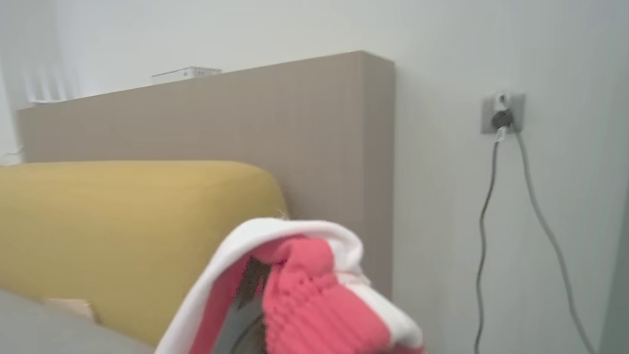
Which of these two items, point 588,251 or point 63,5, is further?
point 63,5

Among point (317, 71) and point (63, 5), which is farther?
point (63, 5)

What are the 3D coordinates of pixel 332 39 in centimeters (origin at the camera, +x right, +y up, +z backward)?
(4.8, 39.7, -113.1)

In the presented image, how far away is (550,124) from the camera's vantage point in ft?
3.05

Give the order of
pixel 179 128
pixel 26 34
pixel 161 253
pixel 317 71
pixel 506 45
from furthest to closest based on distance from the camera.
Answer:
pixel 26 34 > pixel 179 128 > pixel 506 45 > pixel 317 71 > pixel 161 253

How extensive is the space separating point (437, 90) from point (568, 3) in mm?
317

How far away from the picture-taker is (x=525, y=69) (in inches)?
36.93

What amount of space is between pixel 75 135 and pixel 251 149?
0.80m

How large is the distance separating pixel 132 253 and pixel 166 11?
1021 millimetres

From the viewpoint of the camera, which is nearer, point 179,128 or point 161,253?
point 161,253

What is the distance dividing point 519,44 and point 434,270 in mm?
616

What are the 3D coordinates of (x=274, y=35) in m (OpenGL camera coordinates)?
(-0.130, 0.443, -1.208)

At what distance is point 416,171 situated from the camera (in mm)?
1075

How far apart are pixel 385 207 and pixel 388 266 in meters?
0.19

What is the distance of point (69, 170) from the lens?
0.95 metres

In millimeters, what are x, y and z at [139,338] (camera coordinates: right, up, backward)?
(-393, -361, -755)

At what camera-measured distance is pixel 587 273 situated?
928mm

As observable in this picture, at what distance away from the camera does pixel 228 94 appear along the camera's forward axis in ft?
3.19

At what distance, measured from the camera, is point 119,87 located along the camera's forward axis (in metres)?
1.55

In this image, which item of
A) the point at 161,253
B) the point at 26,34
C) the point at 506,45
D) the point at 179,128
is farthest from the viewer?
the point at 26,34

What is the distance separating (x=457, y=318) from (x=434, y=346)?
0.404ft

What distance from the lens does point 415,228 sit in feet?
3.59

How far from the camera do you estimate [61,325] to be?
0.72 metres
